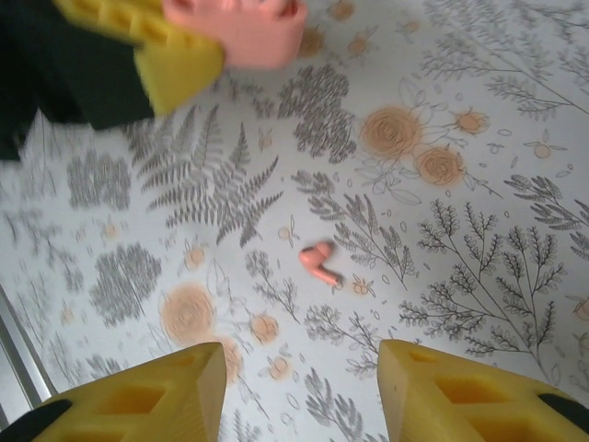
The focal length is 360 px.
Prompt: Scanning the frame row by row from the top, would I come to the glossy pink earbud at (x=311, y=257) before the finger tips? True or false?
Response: true

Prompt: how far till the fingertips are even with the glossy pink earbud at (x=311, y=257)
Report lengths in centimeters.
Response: about 13.5 centimeters

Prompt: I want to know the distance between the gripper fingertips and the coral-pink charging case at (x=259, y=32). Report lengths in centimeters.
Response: about 13.1 centimeters

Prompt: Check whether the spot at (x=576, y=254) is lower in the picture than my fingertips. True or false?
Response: false

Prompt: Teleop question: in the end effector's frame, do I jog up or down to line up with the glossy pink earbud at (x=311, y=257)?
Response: down

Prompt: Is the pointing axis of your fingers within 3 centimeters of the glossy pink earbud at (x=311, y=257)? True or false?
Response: false

